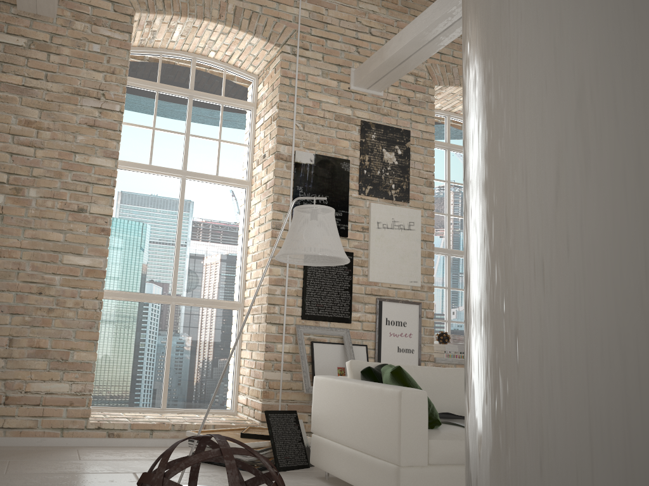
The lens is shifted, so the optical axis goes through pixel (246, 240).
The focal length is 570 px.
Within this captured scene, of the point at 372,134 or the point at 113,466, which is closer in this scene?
the point at 113,466

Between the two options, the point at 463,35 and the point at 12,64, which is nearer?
the point at 463,35

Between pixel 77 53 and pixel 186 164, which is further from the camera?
pixel 186 164

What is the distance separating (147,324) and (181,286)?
19.2 inches

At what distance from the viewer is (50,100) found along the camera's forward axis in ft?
15.5

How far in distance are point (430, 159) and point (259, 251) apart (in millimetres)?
2092

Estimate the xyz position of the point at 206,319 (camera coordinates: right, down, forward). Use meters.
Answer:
(-0.39, 0.78, 5.58)

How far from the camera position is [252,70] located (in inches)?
238

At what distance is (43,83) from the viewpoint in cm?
471

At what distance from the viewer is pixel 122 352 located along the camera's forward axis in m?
5.27

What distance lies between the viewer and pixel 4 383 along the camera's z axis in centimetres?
428

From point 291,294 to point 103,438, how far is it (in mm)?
2004

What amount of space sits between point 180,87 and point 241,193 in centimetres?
127

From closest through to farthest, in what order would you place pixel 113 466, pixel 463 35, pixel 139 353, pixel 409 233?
pixel 463 35 < pixel 113 466 < pixel 139 353 < pixel 409 233

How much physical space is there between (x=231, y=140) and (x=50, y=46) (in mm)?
1994

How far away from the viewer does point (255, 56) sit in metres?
5.79

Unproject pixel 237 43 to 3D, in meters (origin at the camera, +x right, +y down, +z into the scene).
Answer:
(-0.09, -1.96, 5.63)

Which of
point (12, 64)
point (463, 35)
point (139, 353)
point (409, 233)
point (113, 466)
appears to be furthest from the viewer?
point (409, 233)

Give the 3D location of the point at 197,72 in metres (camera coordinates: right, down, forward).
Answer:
(-0.52, -1.77, 5.95)

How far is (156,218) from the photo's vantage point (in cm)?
557

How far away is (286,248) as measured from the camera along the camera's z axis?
3.30m

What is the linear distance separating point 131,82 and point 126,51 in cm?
67

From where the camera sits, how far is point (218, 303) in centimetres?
560
